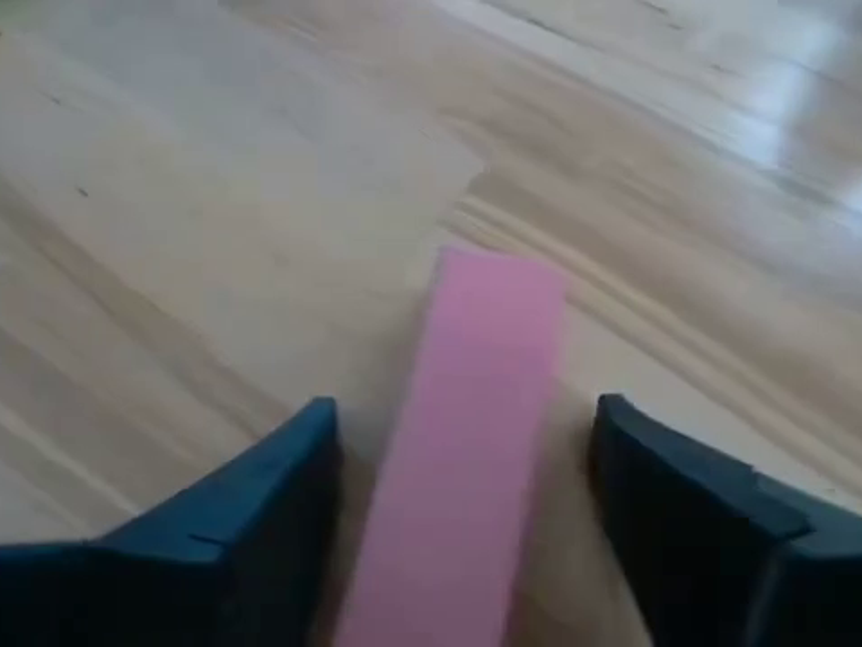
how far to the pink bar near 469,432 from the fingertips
The Euclidean distance from the gripper fingertips to the pink bar near 469,432 is 1.4 cm.

